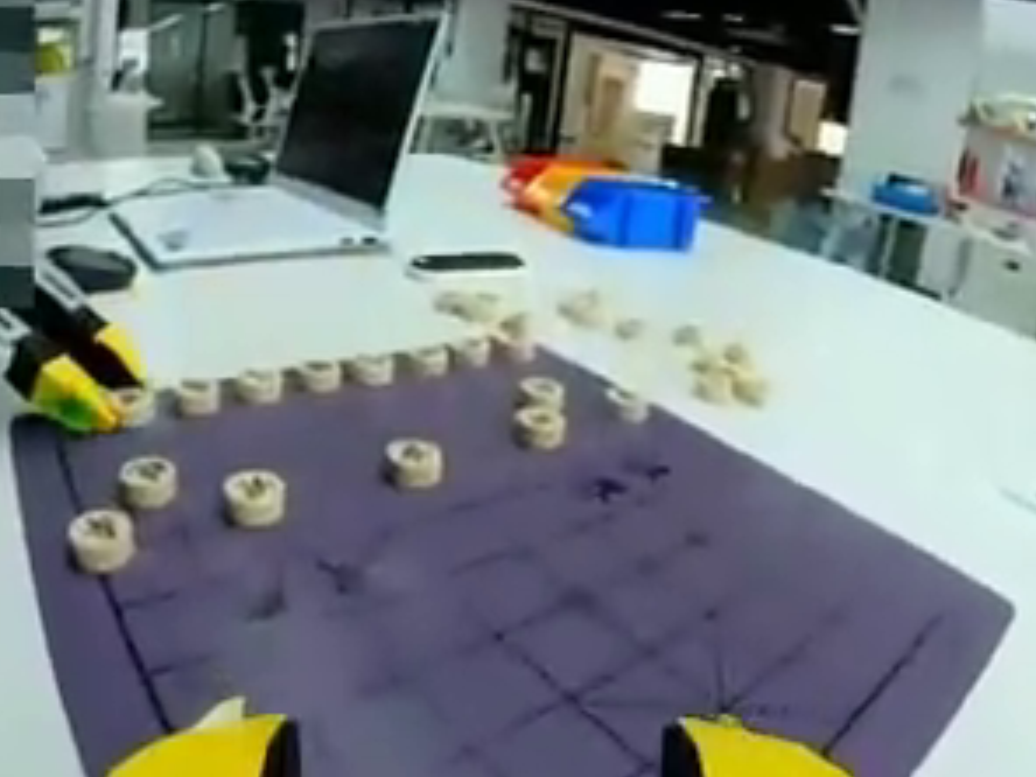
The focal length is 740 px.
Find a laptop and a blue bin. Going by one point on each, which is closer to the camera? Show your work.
Laptop: pixel (358, 99), depth ≈ 82.0 cm
Blue bin: pixel (614, 211), depth ≈ 92.9 cm
Comparison: 82.0 < 92.9
Closer to the camera: laptop
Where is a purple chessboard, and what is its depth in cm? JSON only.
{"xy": [481, 649], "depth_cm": 24.7}
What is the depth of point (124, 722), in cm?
19.0
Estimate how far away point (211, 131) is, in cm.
523.3
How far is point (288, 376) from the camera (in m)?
0.446
